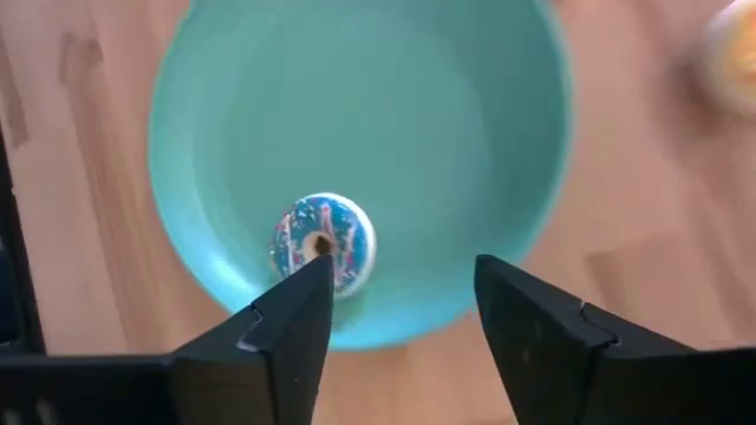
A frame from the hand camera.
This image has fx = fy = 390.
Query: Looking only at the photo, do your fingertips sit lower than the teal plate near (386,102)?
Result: yes
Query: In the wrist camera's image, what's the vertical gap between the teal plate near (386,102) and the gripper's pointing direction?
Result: up: 41 mm
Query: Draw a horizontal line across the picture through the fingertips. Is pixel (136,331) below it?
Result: yes
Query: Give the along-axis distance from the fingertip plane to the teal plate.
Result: 98 mm
